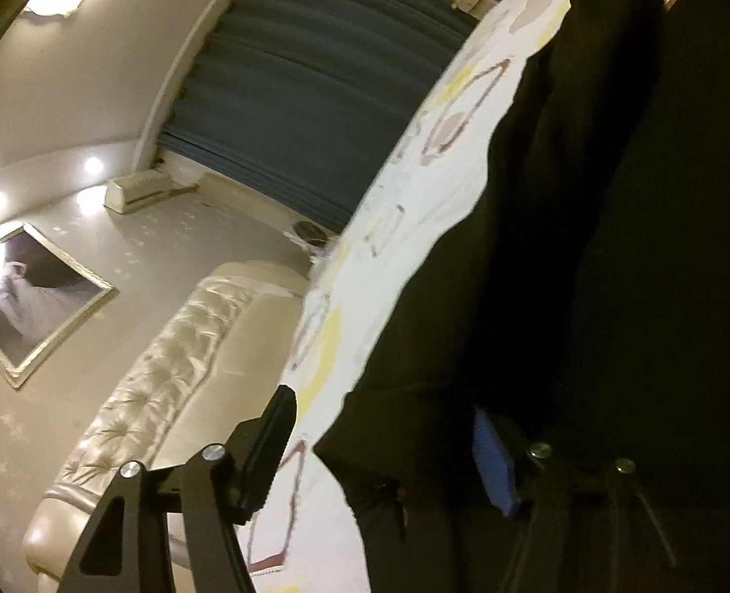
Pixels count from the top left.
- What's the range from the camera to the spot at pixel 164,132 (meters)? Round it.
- About 2.58 m
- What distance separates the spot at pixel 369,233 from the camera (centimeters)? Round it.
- About 76 cm
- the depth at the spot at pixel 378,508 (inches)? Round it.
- About 6 in
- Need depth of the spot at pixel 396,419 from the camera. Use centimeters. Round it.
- About 11 cm
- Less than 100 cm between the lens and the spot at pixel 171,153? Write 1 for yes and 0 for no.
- 0
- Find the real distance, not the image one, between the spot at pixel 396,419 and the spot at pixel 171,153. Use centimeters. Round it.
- About 383 cm
